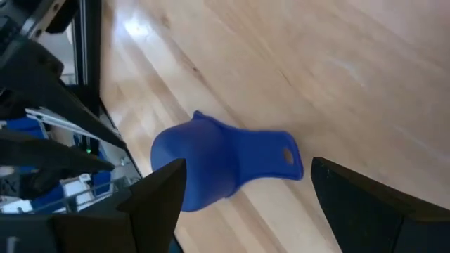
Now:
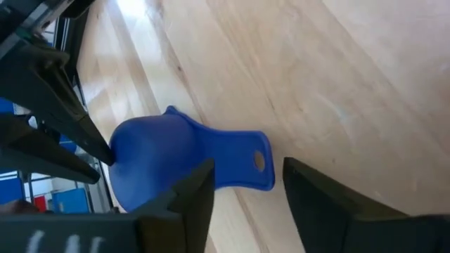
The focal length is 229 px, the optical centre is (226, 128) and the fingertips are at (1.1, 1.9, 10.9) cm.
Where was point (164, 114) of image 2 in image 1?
[192, 120]
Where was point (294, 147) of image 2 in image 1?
[315, 108]
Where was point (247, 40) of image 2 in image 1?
[250, 25]
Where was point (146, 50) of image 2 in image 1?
[161, 61]
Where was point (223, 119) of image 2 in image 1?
[246, 104]
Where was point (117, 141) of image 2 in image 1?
[154, 155]
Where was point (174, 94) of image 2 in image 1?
[196, 95]
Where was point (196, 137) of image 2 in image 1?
[226, 138]
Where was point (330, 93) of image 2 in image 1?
[336, 52]
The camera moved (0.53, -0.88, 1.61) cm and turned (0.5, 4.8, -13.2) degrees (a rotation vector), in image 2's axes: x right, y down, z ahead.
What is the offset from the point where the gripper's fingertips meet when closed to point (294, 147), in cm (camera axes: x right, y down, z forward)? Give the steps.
In image 1: (315, 108)
Lens distortion: small
Without the rotation = (315, 108) rotated by (-0.5, -4.8, 13.2) degrees = (296, 129)
Parallax in y = 129 - 147 = -18 px
Pixels from centre = 129 - 128 = 1 px
Depth = (focal length × move down - pixels from centre × move ahead) / parallax = (229 × (-0.88) - 1 × 1.61) / (-18) = (-201.52 - 1.61) / (-18) = -203.13 / (-18) = 11.3 cm
Right of the camera = (x - centre x) × depth / focal length = (294 - 226) × 11.3 / 229 = 3.4 cm
Down from the camera = (y - centre y) × depth / focal length = (147 - 128) × 11.3 / 229 = 0.9 cm
Offset = (right, down, depth) - fingertips = (3.4, 0.9, 11.3) - (1.1, 1.9, 10.9) = (2.3, -1.0, 0.4) cm
Is that point where the fingertips would close? maybe
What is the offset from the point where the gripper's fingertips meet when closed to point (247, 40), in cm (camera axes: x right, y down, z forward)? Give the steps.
In image 1: (250, 25)
Lens distortion: small
Without the rotation = (250, 25) rotated by (-0.5, -4.8, 13.2) degrees = (253, 34)
Parallax in x = 253 - 247 = 6 px, too small to triangulate
Depth by eye ≈ 12.4 cm
Right of the camera = (x - centre x) × depth / focal length = (247 - 226) × 12.4 / 229 = 1.1 cm
Down from the camera = (y - centre y) × depth / focal length = (40 - 128) × 12.4 / 229 = -4.8 cm
Offset = (right, down, depth) - fingertips = (1.1, -4.8, 12.4) - (1.1, 1.9, 10.9) = (0.0, -6.7, 1.5) cm
Is that point where the fingertips would close? no
